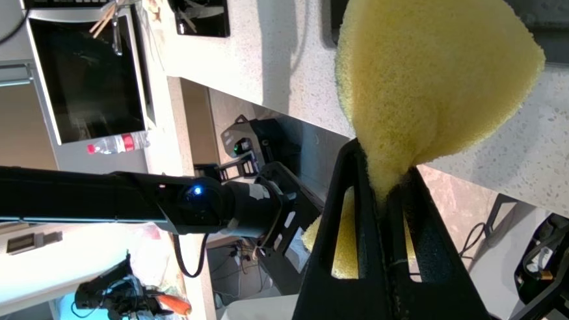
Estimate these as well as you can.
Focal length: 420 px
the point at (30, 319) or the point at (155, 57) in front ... the point at (155, 57)
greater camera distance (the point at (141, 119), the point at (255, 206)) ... the point at (141, 119)
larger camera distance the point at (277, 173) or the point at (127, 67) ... the point at (127, 67)
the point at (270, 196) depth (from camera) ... 68cm
